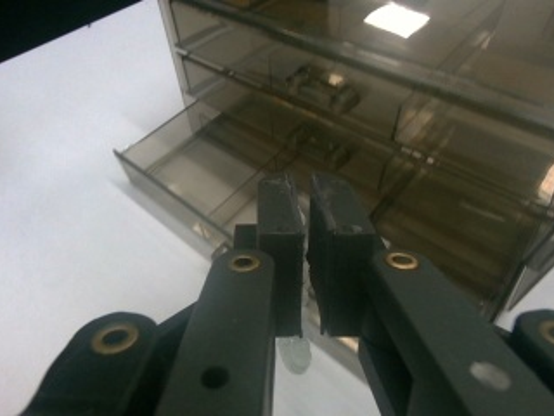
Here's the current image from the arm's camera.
### In terms of distance from the camera, does the bottom drawer near (201, 186) exceed the spot at (210, 59)? Answer in JSON.
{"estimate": true}

### Would you say the spot at (392, 399) sits under 4 cm away from the camera? Answer in JSON.
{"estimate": false}

### How far is the spot at (459, 210) from where the picture was taken? Use cm. Answer in JSON.
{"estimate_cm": 17.0}

### Distance of the spot at (115, 182) from the lens? Use cm. Answer in JSON.
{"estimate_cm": 25.7}

### How far is the spot at (246, 304) from me, looking through this camera? Use cm. Answer in JSON.
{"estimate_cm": 6.2}

